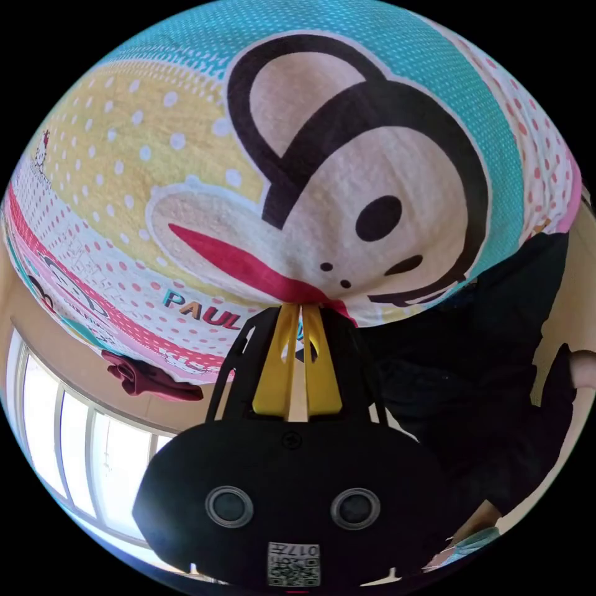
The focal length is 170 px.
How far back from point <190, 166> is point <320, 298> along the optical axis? The additional distance from the camera to point <320, 298>, beyond point <190, 166>, is 3.2 inches.
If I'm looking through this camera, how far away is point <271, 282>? The estimated depth of point <271, 282> from the camera is 4.5 inches.
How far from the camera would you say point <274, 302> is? Point <274, 302> appears at a camera distance of 5.4 inches.
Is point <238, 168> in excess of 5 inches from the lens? no
